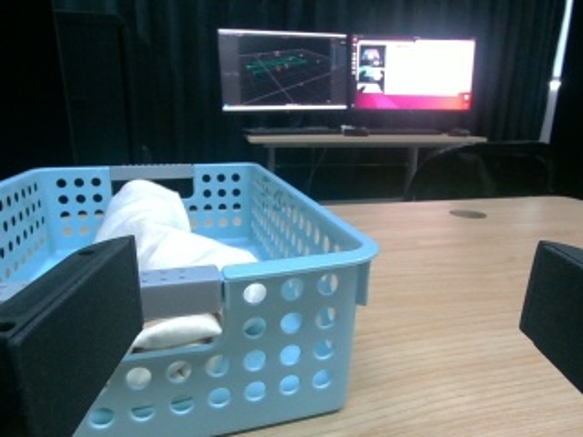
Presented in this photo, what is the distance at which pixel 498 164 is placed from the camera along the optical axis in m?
1.05

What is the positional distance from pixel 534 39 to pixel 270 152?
5.754ft

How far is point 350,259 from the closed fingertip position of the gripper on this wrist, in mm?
43

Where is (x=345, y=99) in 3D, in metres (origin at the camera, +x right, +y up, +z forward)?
(0.259, 0.575, 1.900)

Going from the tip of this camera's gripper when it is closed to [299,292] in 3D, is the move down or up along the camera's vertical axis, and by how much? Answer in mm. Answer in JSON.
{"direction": "down", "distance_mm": 23}

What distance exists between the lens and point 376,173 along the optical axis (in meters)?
2.21

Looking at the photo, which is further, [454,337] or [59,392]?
[454,337]

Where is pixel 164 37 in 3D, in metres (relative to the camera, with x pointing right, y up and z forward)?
(-0.634, 0.908, 1.962)

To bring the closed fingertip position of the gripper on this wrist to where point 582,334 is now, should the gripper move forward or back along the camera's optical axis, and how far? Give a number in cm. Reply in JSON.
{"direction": "back", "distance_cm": 3.7}

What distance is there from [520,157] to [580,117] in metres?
0.63

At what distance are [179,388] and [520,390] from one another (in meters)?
0.17

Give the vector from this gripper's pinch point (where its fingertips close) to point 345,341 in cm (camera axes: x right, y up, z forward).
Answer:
(1.3, -4.8, 6.1)

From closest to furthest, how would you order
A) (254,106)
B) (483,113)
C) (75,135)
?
1. (75,135)
2. (254,106)
3. (483,113)

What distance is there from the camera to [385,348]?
23.7 centimetres

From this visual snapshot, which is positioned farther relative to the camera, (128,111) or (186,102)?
(186,102)

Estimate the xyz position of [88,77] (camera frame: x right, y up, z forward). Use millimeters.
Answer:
(-704, 489, 1355)

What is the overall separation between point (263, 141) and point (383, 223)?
1058 millimetres

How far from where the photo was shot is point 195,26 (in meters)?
1.99

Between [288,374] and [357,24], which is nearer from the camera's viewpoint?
[288,374]

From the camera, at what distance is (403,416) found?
0.18m

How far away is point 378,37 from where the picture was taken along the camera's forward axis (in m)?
1.85

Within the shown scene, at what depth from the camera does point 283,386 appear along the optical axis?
177 millimetres

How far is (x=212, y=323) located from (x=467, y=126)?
2.46m

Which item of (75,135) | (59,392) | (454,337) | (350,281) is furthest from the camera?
(75,135)

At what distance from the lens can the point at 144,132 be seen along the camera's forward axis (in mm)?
1828

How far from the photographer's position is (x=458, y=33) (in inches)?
87.06
